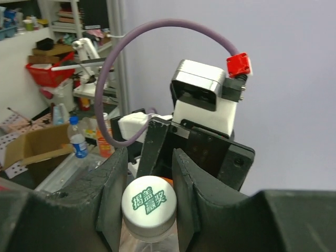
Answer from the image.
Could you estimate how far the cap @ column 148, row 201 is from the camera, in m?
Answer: It's 0.118 meters away.
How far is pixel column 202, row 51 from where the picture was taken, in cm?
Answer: 58.9 centimeters.
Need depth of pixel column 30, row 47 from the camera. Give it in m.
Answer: 2.289 meters or so.
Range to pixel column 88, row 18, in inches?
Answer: Depth: 74.2 inches.
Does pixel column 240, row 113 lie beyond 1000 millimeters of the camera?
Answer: no
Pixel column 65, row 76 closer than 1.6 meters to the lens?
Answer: no
